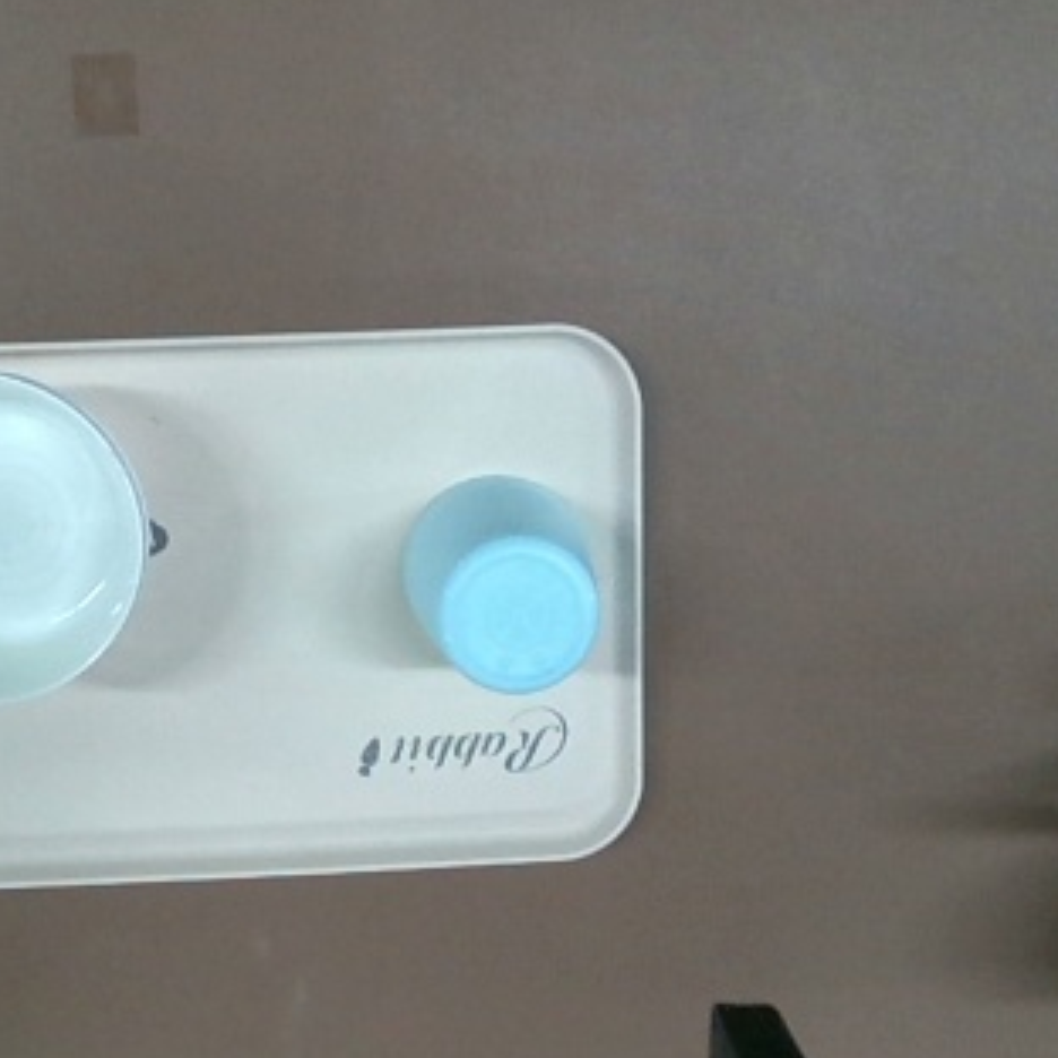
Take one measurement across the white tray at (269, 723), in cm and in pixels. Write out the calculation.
Real size ≈ 21.8 cm
Edges: (247, 340), (265, 872)
Size in the image = √((265 − 247)² + (872 − 340)²) = 532 px
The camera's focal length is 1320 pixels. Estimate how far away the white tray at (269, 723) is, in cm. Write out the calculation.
Depth = focal length × real size / size in the image = 1320 × 21.8 / 532 = 54.1 cm
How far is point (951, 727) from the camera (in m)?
0.551
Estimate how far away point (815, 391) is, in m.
0.523
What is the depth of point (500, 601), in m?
0.444
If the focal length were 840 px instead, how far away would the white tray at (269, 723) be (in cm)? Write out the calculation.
Depth = focal length × real size / size in the image = 840 × 21.8 / 532 = 34.4 cm
